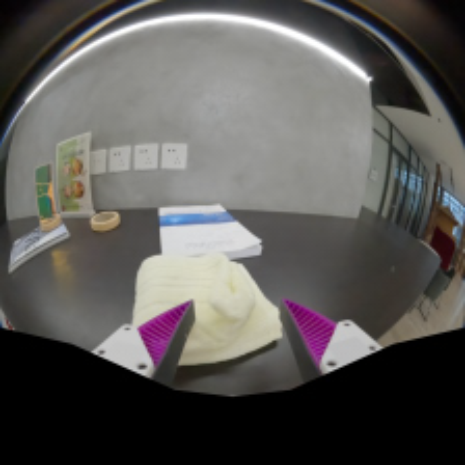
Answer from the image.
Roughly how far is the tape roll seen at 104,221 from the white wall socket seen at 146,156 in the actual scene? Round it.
Roughly 25 centimetres
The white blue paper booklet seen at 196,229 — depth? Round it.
Roughly 45 centimetres
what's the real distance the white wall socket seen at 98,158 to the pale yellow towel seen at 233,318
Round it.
Roughly 67 centimetres
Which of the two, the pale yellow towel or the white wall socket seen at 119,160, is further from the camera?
The white wall socket
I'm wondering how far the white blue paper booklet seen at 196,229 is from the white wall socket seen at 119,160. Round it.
Roughly 39 centimetres
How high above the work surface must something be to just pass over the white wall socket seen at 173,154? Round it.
Roughly 23 centimetres
